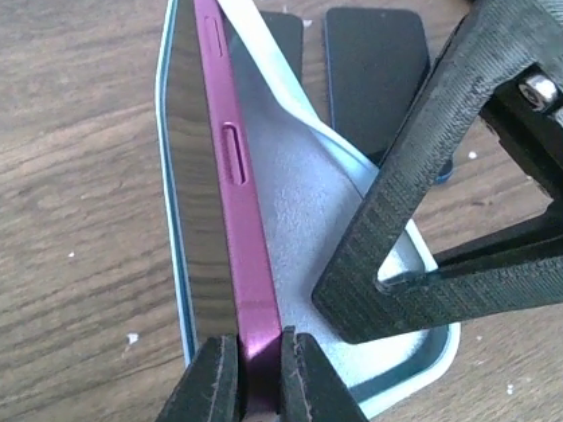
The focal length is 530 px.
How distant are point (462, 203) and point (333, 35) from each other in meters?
0.146

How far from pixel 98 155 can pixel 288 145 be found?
0.688ft

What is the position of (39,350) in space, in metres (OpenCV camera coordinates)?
(-0.115, 0.066, 0.248)

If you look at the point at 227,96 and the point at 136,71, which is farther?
the point at 136,71

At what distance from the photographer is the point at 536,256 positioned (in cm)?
10.3

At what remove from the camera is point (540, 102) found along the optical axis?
9.0 cm

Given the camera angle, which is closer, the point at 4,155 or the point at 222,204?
the point at 222,204

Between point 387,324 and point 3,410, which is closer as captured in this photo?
point 387,324

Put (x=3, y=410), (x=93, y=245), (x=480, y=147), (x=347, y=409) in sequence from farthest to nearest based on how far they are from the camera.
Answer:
(x=480, y=147)
(x=93, y=245)
(x=3, y=410)
(x=347, y=409)

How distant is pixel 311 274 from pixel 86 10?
1.087 ft

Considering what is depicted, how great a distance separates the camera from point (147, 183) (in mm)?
299

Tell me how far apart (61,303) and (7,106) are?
5.53 inches

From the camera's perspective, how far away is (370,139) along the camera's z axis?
32.1 centimetres

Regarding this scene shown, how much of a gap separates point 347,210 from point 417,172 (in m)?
0.026

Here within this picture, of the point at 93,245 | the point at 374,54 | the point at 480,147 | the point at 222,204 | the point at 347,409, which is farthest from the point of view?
the point at 374,54

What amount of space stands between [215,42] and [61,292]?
18.5 centimetres

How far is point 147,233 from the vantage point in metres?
0.284

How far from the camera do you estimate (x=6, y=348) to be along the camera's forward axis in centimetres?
24.6

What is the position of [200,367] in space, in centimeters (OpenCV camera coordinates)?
(-1.2, 2.3, 7.8)

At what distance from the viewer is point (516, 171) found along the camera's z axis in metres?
0.327

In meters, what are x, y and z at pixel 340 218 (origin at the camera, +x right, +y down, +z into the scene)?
(0.014, 0.002, 0.124)

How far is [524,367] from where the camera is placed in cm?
26.6

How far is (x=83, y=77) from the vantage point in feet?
1.103
